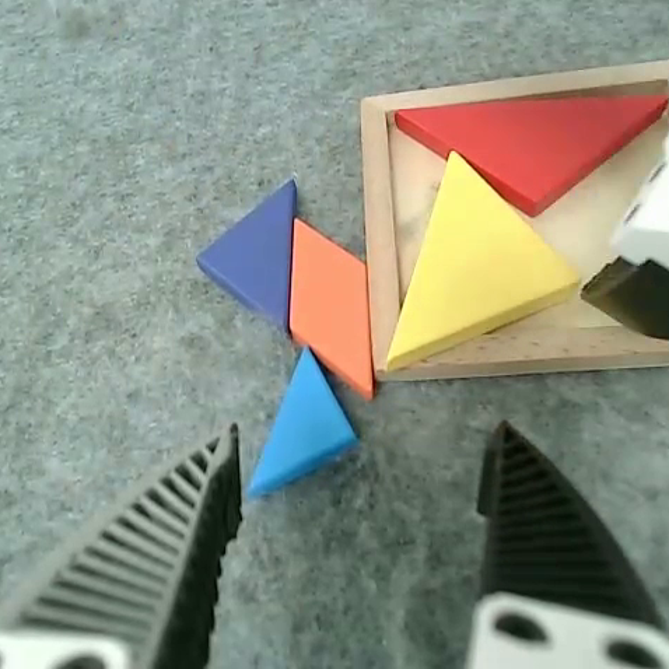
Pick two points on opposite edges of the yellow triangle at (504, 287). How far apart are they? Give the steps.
True size ≈ 4.4 cm
Opposite edges: (417, 259), (556, 304)
Size in pixels = √((556 − 417)² + (304 − 259)²) = 146 px
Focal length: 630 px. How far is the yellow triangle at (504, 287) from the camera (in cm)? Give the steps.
Distance from the camera = focal length × true size ÷ size in pixels = 630 × 4.4 ÷ 146 = 19.0 cm
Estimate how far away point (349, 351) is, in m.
0.194
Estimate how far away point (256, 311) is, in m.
0.211
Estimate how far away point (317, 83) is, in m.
0.266
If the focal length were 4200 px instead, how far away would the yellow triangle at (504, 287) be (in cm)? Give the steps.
Distance from the camera = focal length × true size ÷ size in pixels = 4200 × 4.4 ÷ 146 = 126.6 cm
